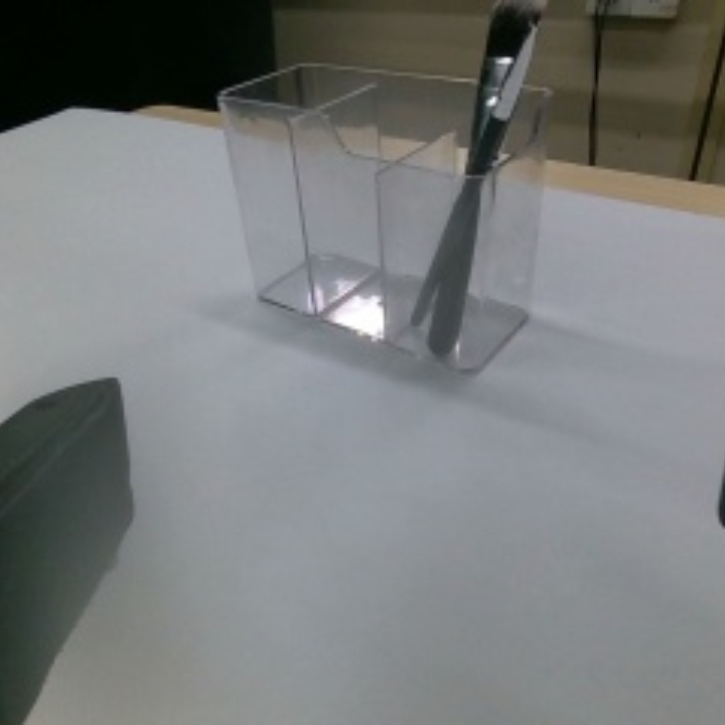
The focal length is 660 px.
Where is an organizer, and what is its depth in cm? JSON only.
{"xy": [370, 200], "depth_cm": 25.1}
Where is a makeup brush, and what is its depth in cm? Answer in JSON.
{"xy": [451, 261], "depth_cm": 24.3}
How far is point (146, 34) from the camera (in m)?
1.101
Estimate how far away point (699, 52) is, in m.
1.263
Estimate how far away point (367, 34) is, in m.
1.570
